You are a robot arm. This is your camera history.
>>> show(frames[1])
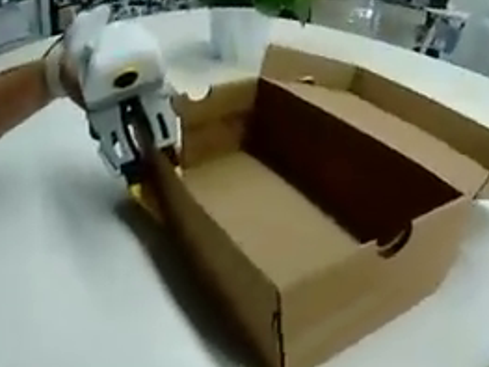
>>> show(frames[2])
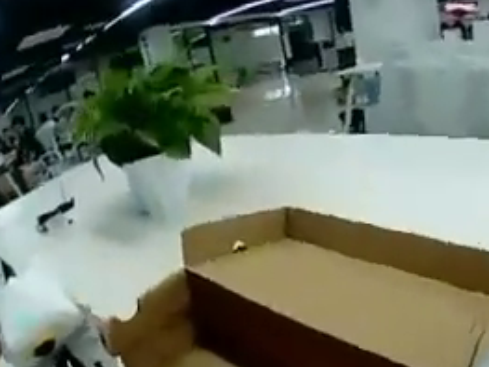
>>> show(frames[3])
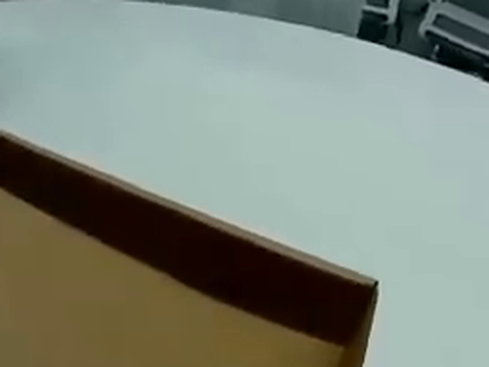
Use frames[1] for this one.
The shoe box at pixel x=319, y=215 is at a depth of 36.2 cm.
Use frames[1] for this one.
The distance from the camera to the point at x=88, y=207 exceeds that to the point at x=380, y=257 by 19.5 cm.
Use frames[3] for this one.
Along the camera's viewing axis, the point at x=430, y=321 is 26.5 cm out.
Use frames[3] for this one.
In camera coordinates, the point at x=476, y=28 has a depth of 179.1 cm.
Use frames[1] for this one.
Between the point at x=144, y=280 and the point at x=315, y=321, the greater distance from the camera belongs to the point at x=144, y=280.
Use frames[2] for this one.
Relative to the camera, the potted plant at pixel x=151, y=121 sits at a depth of 75.2 cm.
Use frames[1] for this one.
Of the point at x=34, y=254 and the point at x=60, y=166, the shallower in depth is the point at x=34, y=254.
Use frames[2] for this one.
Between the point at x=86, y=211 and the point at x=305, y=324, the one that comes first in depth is the point at x=305, y=324.
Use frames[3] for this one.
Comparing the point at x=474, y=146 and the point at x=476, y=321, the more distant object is the point at x=474, y=146.
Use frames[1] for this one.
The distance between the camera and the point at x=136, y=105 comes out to 35.1 cm.
